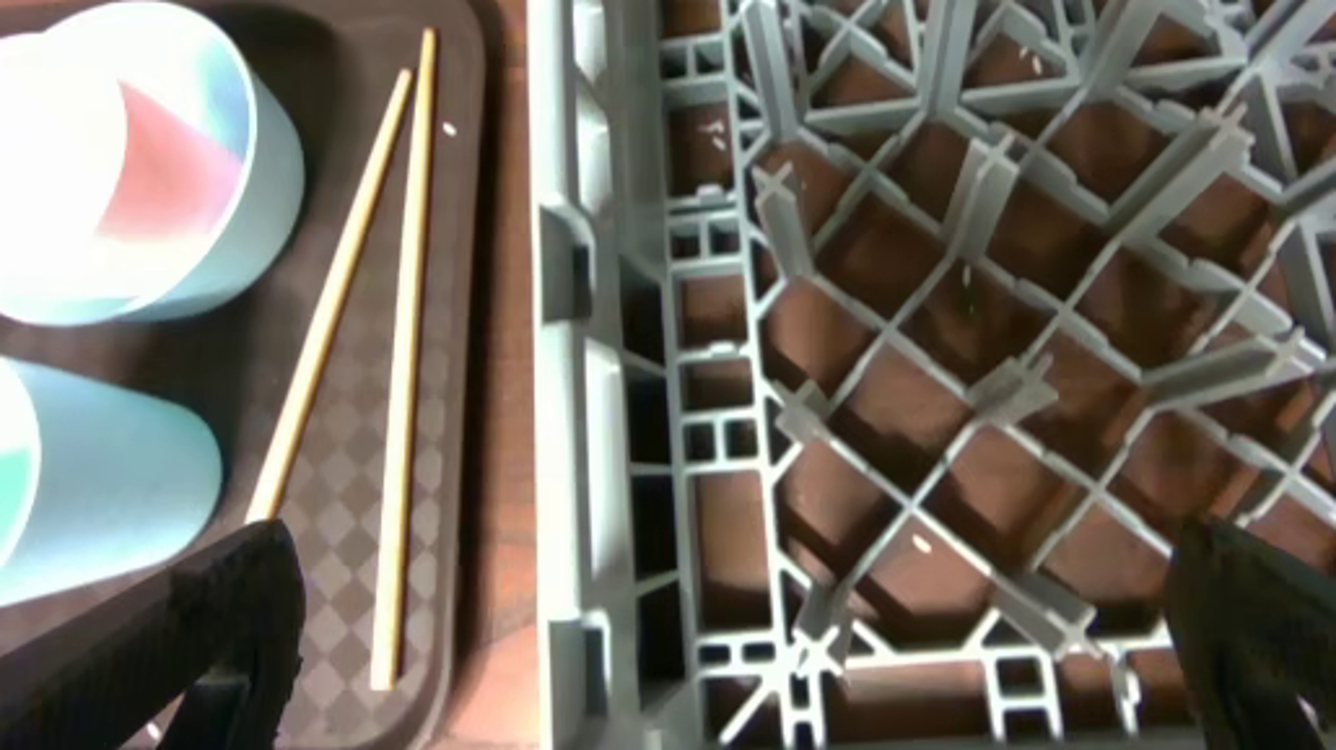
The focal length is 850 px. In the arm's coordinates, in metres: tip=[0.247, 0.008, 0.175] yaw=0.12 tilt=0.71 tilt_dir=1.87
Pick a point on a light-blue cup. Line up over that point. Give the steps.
Light-blue cup: pixel (68, 468)
Where the gripper would land: (827, 543)
Offset right in the picture ≈ -0.209 m
Offset up in the picture ≈ 0.019 m
Picture right, in the arm's axes = (cos(yaw), sin(yaw)) = (cos(0.12), sin(0.12)) = (0.993, 0.120)
Picture up, in the arm's axes = (-sin(yaw), cos(yaw)) = (-0.120, 0.993)
Move = offset right × picture right + offset up × picture up = -0.209 × (0.993, 0.120) + 0.019 × (-0.120, 0.993) = (-0.210, -0.006) m
New position = tip + move = (0.247, 0.008) + (-0.210, -0.006) = (0.037, 0.002) m
Length of the move = √((-0.210)² + (-0.006)²) = 0.210 m
Already lined up (within 0.02 m)? 0.210 ≥ 0.02, so no
